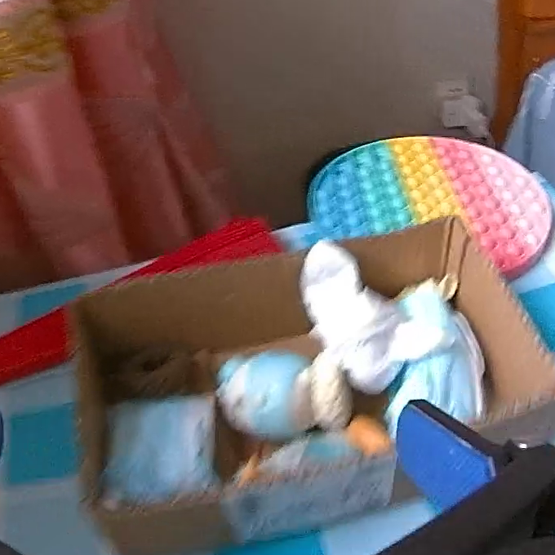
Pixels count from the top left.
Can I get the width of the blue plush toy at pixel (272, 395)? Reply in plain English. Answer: Close to 4.5 cm.
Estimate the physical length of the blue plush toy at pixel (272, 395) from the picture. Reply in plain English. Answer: Somewhere around 6.5 cm.
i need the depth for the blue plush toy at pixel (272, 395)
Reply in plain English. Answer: Close to 29.1 cm.
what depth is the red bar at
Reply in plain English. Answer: Depth: 39.2 cm.
